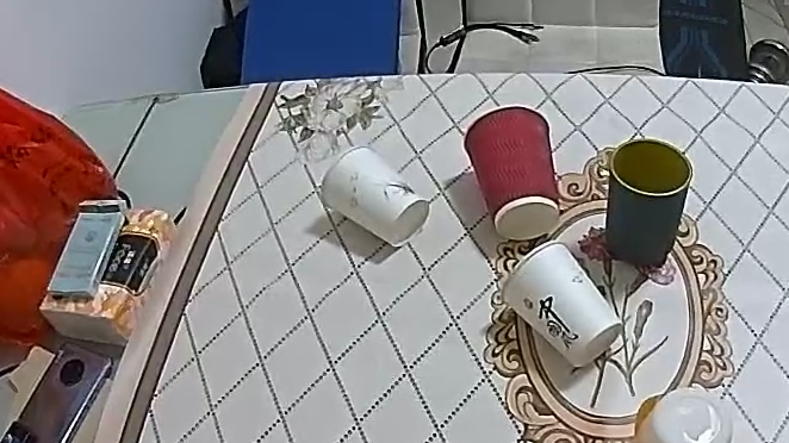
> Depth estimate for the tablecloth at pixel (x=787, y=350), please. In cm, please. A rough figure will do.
63 cm
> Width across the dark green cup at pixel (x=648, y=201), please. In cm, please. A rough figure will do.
7 cm
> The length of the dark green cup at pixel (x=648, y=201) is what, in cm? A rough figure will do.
12 cm
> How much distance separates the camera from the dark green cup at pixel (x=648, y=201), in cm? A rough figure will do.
61 cm
